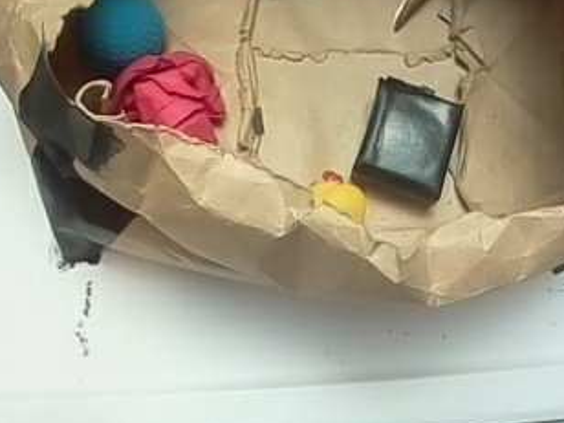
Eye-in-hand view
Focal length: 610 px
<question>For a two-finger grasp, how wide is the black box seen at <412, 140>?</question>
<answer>about 4.1 centimetres</answer>
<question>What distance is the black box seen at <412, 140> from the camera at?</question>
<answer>about 27.5 centimetres</answer>
